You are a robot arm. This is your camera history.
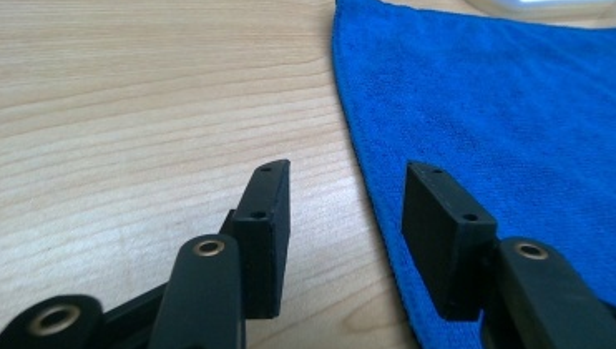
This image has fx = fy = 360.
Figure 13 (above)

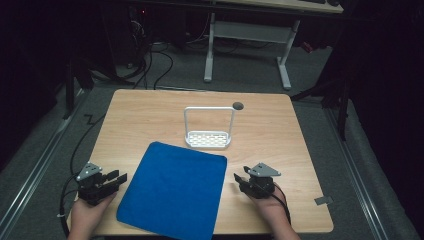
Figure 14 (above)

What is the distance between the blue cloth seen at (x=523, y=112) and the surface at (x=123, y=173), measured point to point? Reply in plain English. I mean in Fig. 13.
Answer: The blue cloth seen at (x=523, y=112) and the surface at (x=123, y=173) sit about 21.5cm from each other.
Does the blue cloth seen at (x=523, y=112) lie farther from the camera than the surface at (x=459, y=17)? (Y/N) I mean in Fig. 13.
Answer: N.
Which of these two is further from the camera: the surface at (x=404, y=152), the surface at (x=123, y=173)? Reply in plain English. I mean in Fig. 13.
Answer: As for the surface at (x=404, y=152) and the surface at (x=123, y=173), the farther away is the surface at (x=404, y=152).
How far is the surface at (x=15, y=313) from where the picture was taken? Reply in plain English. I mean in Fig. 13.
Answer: The camera is separated from the surface at (x=15, y=313) by 10.9cm.
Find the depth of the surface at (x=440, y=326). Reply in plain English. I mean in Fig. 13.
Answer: Measured from the camera, the surface at (x=440, y=326) is 13.0cm away.
